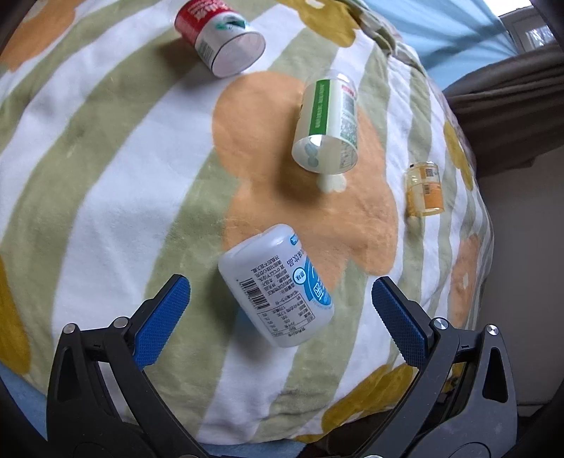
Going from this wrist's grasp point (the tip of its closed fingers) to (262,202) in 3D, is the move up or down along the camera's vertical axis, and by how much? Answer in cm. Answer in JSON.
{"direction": "up", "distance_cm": 4.7}

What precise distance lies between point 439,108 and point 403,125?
252mm

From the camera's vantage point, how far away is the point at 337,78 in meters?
0.191

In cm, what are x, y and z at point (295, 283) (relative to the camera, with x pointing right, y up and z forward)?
(0.8, -3.9, 12.5)

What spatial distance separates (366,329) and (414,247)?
161 millimetres

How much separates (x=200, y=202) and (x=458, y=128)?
103.6cm

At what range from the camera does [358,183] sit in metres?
0.247

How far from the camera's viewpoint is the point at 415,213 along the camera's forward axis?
296 mm

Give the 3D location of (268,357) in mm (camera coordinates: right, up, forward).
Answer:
(-12, -121, 160)

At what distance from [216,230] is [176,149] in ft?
0.239

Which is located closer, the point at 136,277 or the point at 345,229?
the point at 136,277

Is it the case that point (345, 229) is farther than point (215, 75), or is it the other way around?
point (345, 229)

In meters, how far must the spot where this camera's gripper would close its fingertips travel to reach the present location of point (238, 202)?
0.073

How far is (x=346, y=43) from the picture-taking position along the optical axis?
30.8 centimetres

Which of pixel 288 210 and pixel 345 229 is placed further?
pixel 345 229

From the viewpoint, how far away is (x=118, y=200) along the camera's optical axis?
0.123 meters

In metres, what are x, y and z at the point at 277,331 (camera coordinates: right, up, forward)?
(-0.003, -0.074, 0.127)

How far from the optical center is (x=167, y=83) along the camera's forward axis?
0.507ft

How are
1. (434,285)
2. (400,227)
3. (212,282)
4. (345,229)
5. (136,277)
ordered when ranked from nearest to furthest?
1. (136,277)
2. (212,282)
3. (345,229)
4. (400,227)
5. (434,285)

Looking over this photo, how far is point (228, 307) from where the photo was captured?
15.6 cm

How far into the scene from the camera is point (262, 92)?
0.204 m

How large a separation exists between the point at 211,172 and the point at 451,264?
0.484 m

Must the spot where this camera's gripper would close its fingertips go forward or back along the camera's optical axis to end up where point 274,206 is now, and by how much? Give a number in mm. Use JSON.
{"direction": "forward", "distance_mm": 60}

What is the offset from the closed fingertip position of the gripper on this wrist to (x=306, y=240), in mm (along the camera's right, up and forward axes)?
(23, 14, 70)

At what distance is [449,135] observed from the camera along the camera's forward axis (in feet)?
1.381

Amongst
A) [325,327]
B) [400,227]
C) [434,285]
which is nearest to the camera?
[325,327]

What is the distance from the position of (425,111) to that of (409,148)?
166 mm
